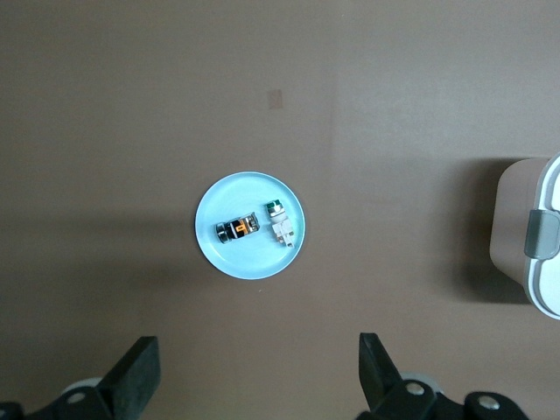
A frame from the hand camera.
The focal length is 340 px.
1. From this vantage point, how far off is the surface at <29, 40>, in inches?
That's 21 in.
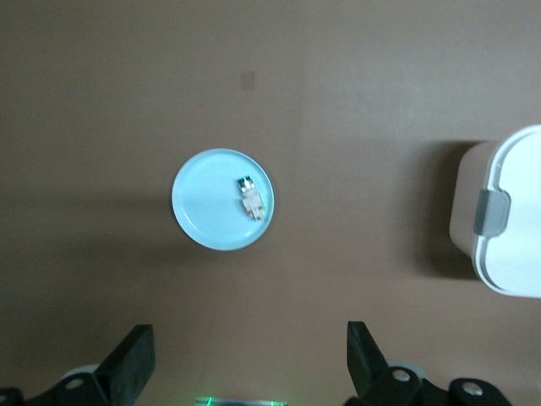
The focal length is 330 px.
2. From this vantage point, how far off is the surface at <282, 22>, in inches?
That's 21 in.
